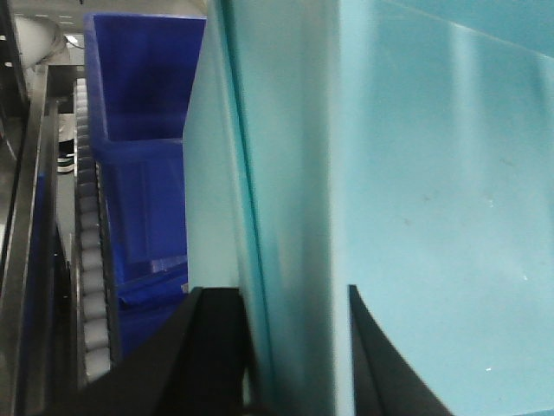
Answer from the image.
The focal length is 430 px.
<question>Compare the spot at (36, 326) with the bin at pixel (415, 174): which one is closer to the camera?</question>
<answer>The bin at pixel (415, 174).</answer>
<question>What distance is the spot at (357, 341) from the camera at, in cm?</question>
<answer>About 8.2 cm.</answer>
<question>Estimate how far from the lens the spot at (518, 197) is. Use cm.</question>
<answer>About 24.8 cm.</answer>
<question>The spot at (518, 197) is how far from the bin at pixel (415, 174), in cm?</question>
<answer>About 7.6 cm.</answer>
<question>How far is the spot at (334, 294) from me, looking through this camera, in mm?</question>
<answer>About 80 mm.</answer>
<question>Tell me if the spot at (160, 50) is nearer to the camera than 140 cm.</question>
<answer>Yes.</answer>
